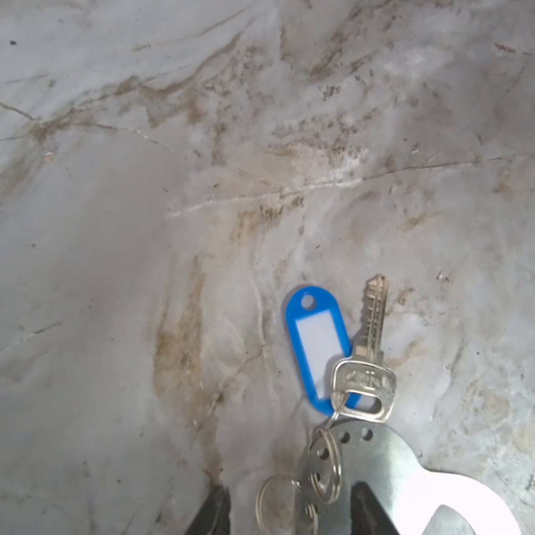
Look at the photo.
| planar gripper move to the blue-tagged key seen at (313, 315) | 12mm right / 24mm up |
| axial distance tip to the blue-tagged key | 62mm |
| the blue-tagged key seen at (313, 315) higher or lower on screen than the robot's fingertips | higher |
